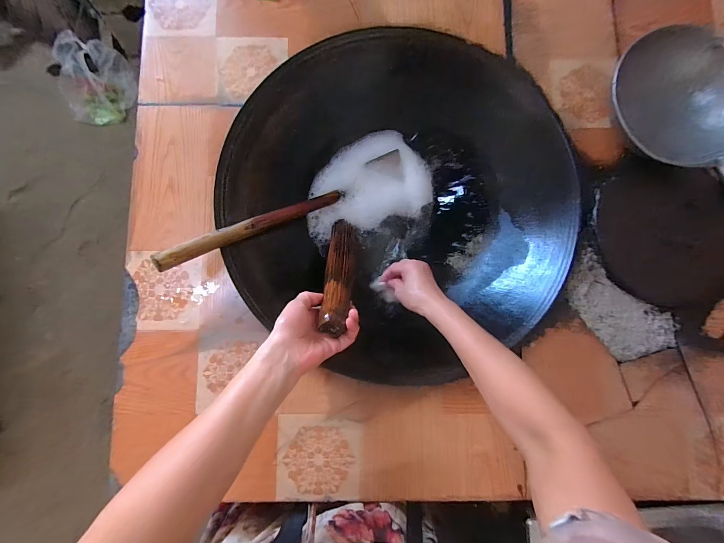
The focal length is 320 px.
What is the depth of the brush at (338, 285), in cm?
51.9
